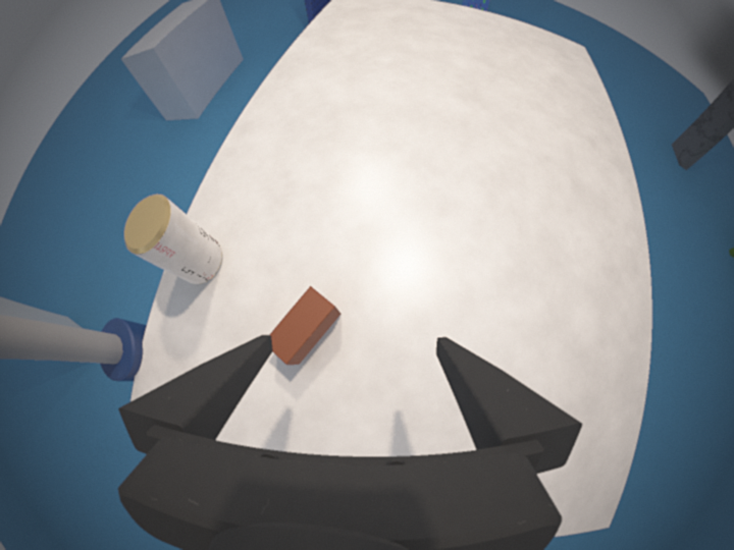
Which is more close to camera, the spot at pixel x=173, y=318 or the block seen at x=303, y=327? The block seen at x=303, y=327.
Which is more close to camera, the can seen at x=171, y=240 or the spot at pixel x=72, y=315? The can seen at x=171, y=240.
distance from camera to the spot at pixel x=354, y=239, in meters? Around 0.35 m.
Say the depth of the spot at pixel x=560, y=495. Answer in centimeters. Around 25 cm.
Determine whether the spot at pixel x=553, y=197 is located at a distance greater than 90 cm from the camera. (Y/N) N.
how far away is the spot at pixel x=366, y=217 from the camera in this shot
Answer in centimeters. Around 36 cm.
